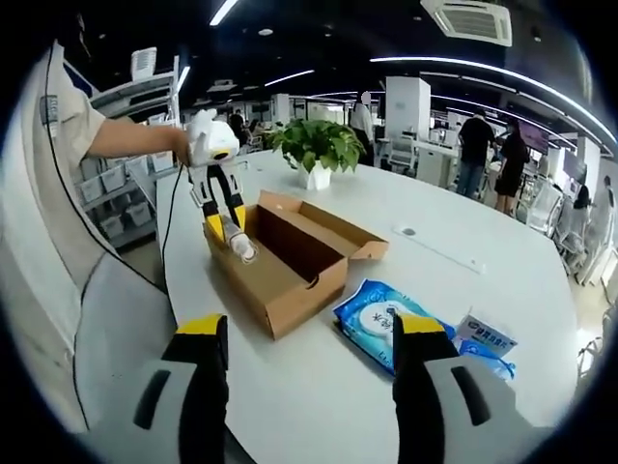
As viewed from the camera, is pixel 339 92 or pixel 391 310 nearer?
pixel 391 310

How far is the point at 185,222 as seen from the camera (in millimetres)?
624

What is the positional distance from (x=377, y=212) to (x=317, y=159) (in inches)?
11.73

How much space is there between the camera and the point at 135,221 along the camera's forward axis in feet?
5.97

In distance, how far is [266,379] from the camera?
0.22 m

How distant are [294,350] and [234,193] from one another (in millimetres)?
266

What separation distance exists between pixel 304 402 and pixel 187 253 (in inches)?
17.80

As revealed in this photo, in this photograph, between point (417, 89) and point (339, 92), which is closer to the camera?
point (417, 89)

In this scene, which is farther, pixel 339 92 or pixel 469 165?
pixel 339 92

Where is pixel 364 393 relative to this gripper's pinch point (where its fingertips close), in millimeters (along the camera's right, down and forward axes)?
(62, 164, 69)

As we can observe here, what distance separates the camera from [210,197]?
291mm

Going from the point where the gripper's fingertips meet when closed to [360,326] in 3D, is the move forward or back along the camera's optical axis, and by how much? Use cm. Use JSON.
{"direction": "forward", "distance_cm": 13.9}

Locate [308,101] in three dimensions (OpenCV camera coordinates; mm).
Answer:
(-29, -4100, 5636)

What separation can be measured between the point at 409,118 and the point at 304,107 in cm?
331.7

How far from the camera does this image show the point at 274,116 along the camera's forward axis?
19.113 feet

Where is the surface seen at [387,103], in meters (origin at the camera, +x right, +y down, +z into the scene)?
(2.135, -3.398, 4.505)

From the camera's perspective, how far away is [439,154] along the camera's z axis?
7.877ft

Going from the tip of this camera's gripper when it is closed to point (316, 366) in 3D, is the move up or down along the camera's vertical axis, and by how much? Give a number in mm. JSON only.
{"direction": "down", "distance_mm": 140}

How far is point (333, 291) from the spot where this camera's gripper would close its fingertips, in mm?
207

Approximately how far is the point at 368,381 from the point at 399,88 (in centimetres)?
597.1

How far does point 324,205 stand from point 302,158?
209 mm

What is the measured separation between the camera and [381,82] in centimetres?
449.9

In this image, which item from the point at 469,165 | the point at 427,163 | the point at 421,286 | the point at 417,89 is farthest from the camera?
the point at 417,89

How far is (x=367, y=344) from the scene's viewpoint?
0.24 m

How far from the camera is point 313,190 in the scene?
2.725 ft

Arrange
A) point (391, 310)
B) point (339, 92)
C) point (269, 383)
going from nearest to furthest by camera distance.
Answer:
point (269, 383), point (391, 310), point (339, 92)

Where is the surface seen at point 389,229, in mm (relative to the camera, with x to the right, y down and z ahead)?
(231, 3, 556)
